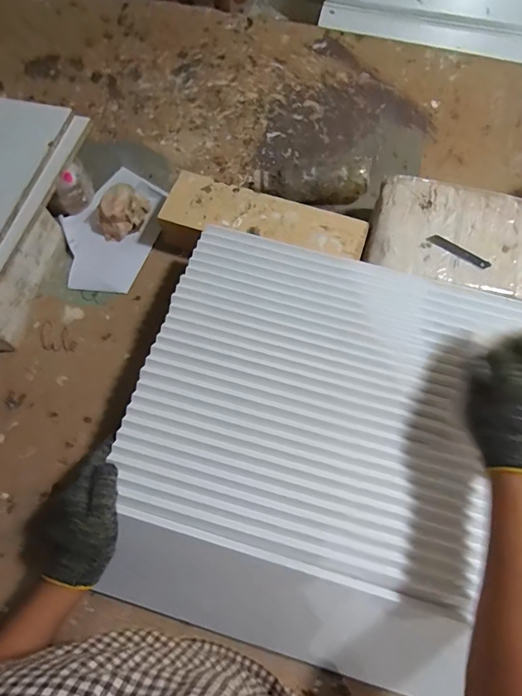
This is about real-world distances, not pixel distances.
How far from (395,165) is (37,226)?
66.6 centimetres

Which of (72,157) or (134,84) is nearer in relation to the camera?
(72,157)

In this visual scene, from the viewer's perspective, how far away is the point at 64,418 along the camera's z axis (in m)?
0.608

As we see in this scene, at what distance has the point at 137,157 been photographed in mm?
802

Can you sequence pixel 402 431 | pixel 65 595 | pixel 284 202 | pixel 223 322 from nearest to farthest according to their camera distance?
pixel 65 595, pixel 402 431, pixel 223 322, pixel 284 202

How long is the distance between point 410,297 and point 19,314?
23.55 inches

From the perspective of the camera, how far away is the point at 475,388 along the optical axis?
0.442m

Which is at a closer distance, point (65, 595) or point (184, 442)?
point (65, 595)

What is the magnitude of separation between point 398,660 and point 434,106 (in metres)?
0.969

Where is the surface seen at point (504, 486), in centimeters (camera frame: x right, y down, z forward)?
(24.1, 13.7, 38.6)

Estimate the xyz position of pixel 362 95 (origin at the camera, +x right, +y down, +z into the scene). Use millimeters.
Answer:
(216, -536, 852)

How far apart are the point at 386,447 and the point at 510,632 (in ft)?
0.696

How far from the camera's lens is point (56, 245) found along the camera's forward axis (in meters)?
0.687

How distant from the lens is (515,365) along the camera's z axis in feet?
1.374

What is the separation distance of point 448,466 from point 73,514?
440 mm

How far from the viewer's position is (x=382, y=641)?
441 millimetres

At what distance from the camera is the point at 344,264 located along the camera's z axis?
598 millimetres

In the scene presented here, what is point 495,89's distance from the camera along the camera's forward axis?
2.734 feet

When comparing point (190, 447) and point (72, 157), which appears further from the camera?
point (72, 157)

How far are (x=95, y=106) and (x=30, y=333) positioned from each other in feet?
1.682

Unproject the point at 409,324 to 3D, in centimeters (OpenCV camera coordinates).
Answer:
(21.4, -3.3, 57.0)

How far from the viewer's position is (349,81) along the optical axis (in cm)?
85.7

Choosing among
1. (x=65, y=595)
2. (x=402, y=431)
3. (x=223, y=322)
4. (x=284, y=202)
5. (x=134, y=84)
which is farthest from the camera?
(x=134, y=84)
